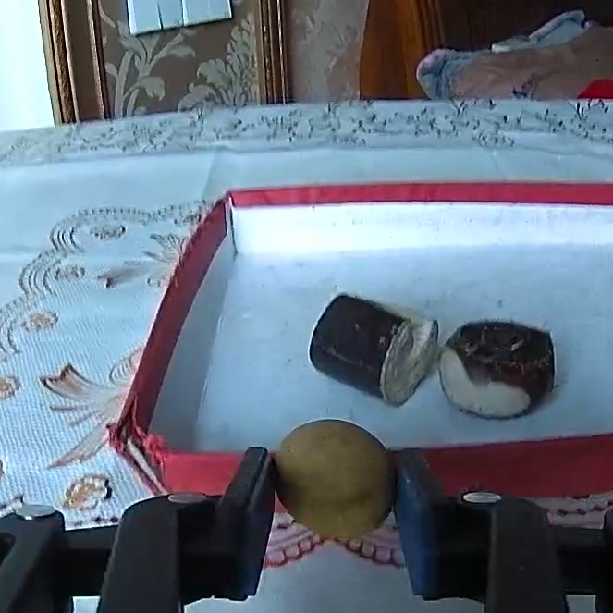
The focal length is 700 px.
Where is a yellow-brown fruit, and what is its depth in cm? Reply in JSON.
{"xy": [334, 477], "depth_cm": 13.7}
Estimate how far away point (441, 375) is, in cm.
24.8
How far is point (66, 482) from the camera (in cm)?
21.8
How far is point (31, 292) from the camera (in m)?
0.337
